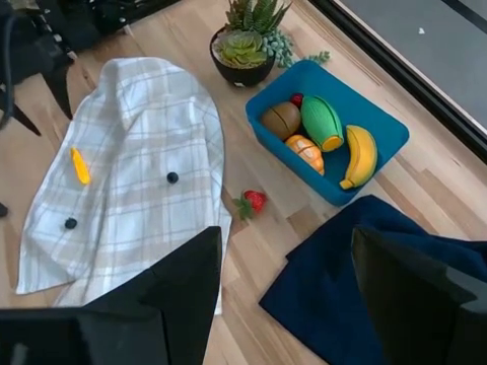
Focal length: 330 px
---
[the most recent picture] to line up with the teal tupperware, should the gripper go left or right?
right
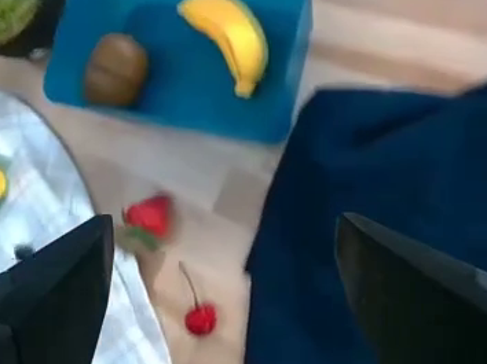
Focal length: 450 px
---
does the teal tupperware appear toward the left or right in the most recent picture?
left
